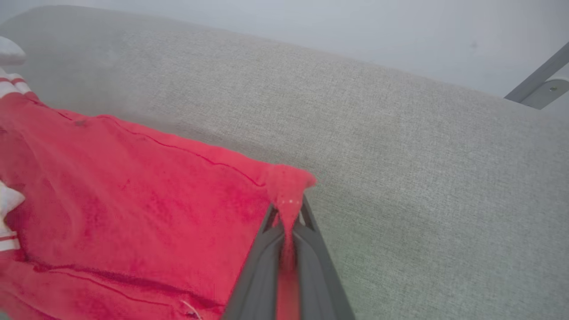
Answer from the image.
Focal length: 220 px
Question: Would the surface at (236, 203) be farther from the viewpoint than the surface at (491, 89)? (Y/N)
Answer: N

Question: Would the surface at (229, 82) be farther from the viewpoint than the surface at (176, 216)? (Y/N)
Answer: Y

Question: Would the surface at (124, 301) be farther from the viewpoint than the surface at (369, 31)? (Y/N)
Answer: N

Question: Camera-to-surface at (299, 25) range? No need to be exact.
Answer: 0.40 m

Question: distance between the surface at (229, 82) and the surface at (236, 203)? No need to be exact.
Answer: 0.16 m

